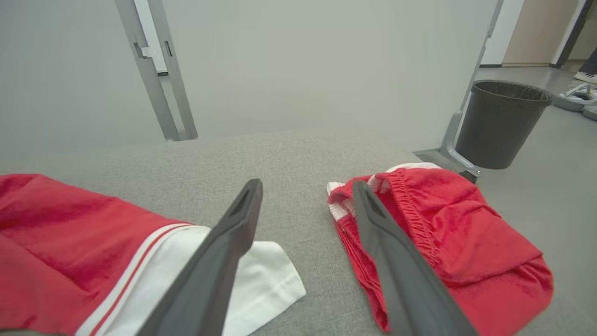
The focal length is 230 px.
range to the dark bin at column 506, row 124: 858 mm
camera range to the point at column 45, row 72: 514 mm
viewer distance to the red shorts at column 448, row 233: 186 mm
